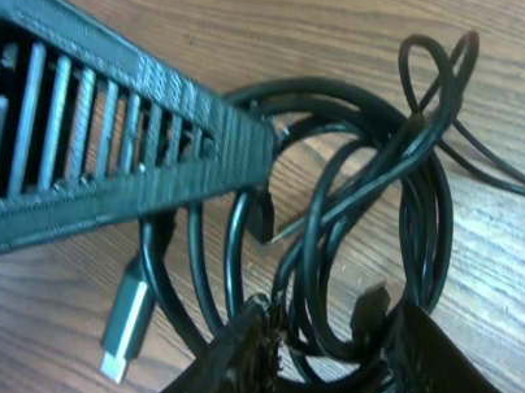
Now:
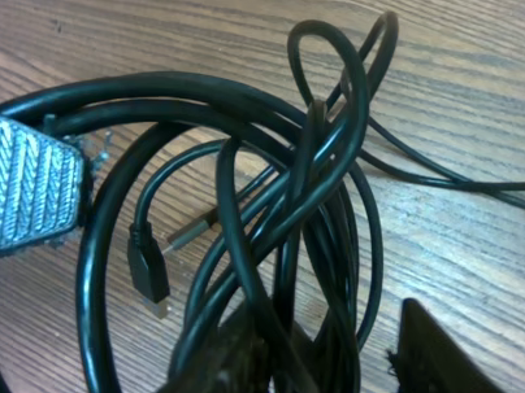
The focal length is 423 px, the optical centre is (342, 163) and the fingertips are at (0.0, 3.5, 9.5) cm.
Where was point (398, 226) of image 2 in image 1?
[481, 228]
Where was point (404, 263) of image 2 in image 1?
[485, 263]
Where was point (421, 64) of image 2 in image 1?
[509, 78]
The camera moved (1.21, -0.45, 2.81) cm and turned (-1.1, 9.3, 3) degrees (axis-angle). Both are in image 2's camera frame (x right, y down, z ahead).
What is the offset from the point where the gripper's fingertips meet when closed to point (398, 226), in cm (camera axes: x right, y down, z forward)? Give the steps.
Match in image 1: (481, 228)
Lens distortion: small
With the camera's turn undone = (481, 228) rotated by (1.1, -9.3, -3) degrees = (411, 212)
Shift in y = 212 - 226 = -14 px
Pixels from centre = 212 - 163 = 49 px
Depth = (focal length · move down - pixels from centre · move ahead) / shift = (423 · (-0.45) - 49 · 2.81) / (-14) = (-190.35 - 137.69) / (-14) = -328.04 / (-14) = 23.4 cm
Right of the camera = (x - centre x) · depth / focal length = (398 - 342) · 23.4 / 423 = 3.1 cm
Down from the camera = (y - centre y) · depth / focal length = (226 - 163) · 23.4 / 423 = 3.5 cm
From the fingertips = (right, down, depth) - fingertips = (3.1, 3.5, 23.4) - (0.0, 3.5, 9.5) = (3.1, 0.0, 13.9) cm
Between the fingers? no
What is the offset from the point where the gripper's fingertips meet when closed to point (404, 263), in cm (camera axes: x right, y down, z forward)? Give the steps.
Match in image 1: (485, 263)
Lens distortion: small
With the camera's turn undone = (485, 263) rotated by (1.1, -9.3, -3) degrees = (416, 245)
Shift in y = 245 - 263 = -18 px
Pixels from centre = 245 - 163 = 82 px
Depth = (focal length · move down - pixels from centre · move ahead) / shift = (423 · (-0.45) - 82 · 2.81) / (-18) = (-190.35 - 230.42) / (-18) = -420.77 / (-18) = 23.4 cm
Right of the camera = (x - centre x) · depth / focal length = (404 - 342) · 23.4 / 423 = 3.4 cm
Down from the camera = (y - centre y) · depth / focal length = (263 - 163) · 23.4 / 423 = 5.5 cm
From the fingertips = (right, down, depth) - fingertips = (3.4, 5.5, 23.4) - (0.0, 3.5, 9.5) = (3.4, 2.0, 13.9) cm
Between the fingers? no
